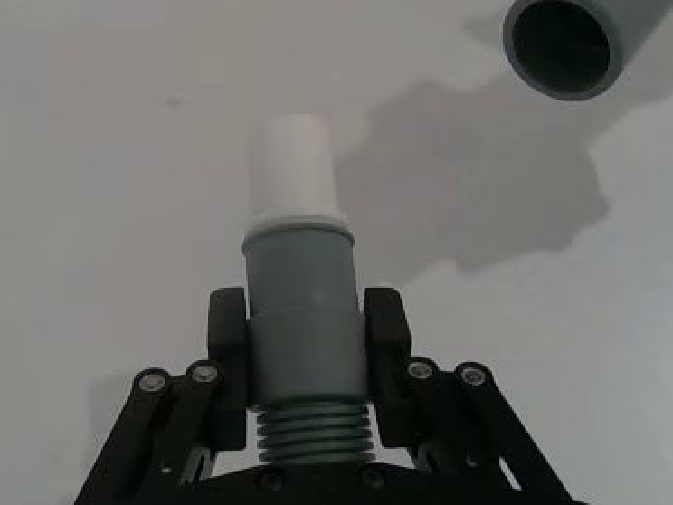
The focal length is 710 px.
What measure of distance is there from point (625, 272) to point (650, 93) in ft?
0.319

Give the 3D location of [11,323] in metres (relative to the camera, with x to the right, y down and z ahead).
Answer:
(-0.113, 0.025, 0.240)

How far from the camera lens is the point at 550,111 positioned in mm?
313

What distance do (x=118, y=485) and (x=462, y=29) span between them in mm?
276

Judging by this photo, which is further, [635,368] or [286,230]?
[635,368]

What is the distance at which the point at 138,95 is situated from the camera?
0.974ft

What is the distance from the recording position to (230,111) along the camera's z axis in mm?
297

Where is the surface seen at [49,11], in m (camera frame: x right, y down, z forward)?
(-0.133, -0.112, 0.317)

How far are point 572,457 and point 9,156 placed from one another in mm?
235

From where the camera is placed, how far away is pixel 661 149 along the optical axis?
307 millimetres

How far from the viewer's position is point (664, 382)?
254 millimetres

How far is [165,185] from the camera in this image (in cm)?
27.5

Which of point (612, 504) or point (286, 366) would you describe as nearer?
point (286, 366)

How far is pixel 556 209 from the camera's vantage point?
287 mm

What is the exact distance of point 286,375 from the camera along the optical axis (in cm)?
14.6

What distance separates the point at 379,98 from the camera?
1.010 ft

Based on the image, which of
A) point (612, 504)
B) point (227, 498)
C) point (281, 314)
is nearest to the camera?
point (227, 498)

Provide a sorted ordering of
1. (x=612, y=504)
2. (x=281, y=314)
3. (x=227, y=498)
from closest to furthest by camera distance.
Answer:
(x=227, y=498)
(x=281, y=314)
(x=612, y=504)

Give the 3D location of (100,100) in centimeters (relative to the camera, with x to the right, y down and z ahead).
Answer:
(-10.0, -6.5, 29.4)

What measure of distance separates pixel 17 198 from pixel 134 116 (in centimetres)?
5.9

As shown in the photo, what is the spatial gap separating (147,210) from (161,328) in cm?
5.0

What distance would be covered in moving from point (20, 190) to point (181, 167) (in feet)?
0.207

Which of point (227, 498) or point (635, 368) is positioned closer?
point (227, 498)
